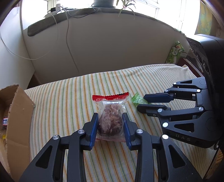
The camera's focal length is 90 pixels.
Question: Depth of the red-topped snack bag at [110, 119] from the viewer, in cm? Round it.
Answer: That's 10 cm.

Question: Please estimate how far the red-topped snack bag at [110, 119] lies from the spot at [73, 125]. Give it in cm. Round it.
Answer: Roughly 7 cm.

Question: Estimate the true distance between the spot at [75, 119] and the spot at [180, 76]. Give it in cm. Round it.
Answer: It comes to 34 cm.

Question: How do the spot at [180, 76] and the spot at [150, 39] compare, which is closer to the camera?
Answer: The spot at [180, 76] is in front.

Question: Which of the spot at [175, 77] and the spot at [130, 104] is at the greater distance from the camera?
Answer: It's the spot at [175, 77].

